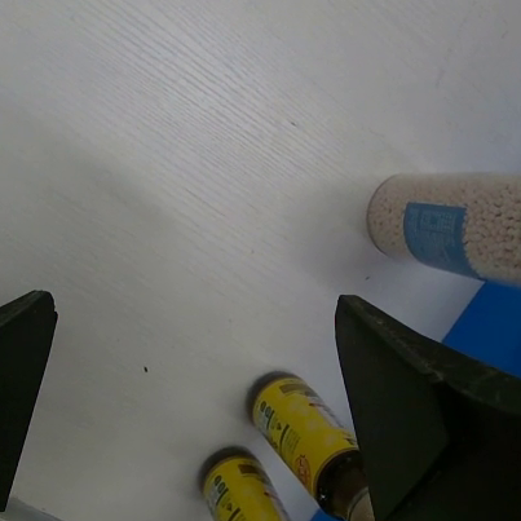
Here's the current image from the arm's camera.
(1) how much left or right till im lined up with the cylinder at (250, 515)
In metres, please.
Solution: 0.028 metres to the right
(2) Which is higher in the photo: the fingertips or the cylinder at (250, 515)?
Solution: the fingertips
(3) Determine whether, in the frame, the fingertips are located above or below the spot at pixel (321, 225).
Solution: below
